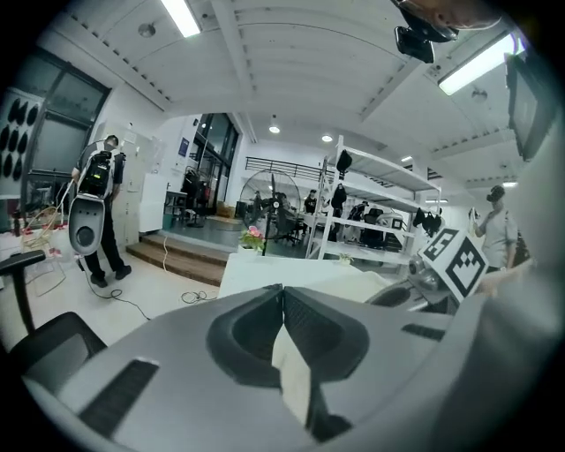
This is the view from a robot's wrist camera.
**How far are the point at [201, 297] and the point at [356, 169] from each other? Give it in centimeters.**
270.5

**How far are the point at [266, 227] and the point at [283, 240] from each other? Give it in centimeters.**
170.0

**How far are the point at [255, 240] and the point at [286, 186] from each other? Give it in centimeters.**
112.1

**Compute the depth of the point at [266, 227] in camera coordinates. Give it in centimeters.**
152.9

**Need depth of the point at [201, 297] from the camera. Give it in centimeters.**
114.5

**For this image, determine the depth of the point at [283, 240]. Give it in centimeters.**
317.1

